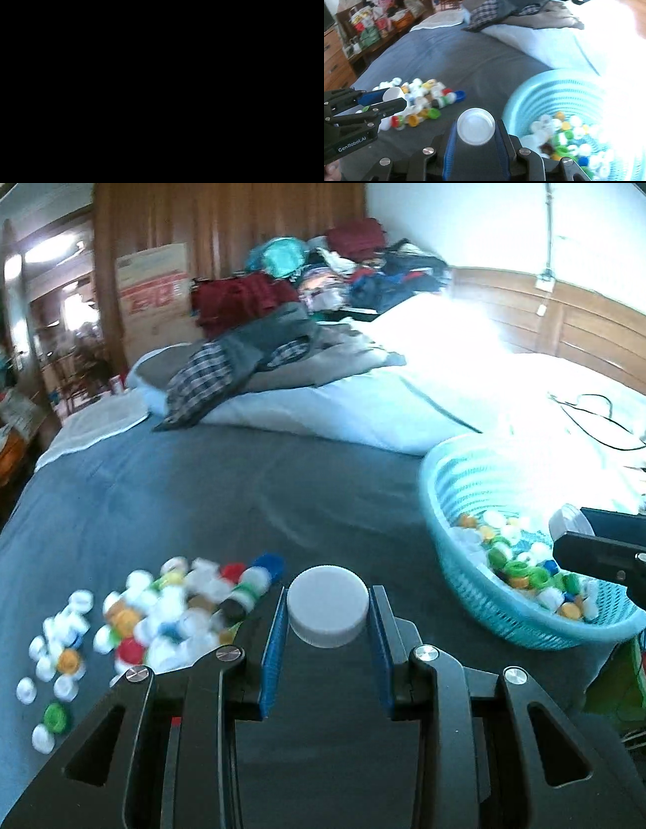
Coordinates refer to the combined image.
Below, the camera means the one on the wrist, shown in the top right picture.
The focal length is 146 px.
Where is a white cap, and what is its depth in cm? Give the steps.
Location: (476, 126)
Edge pixels: (475, 107), (475, 146)
Size in pixels = 146 - 107 = 39 px
Real size ≈ 3.1 cm
Depth = focal length × real size / size in pixels = 146 × 3.1 / 39 = 11.6 cm
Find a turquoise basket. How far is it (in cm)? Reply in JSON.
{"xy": [524, 102], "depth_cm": 27.4}
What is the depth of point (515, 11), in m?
0.770
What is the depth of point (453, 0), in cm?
386.9
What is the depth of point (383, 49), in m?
1.256
